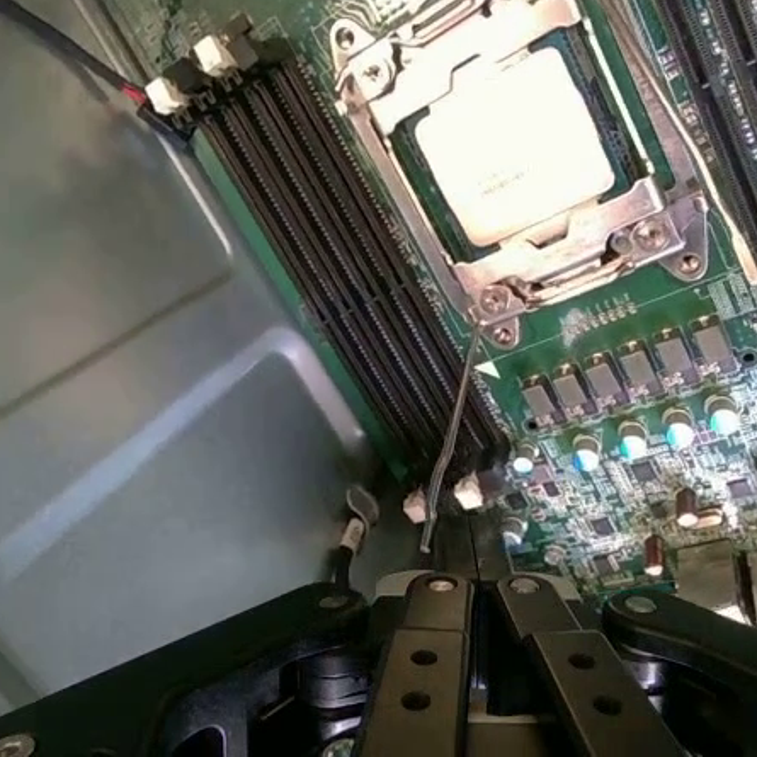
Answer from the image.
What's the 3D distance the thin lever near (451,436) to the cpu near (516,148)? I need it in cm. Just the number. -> 9.0
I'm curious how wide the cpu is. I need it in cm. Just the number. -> 4.2
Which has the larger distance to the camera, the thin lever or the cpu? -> thin lever
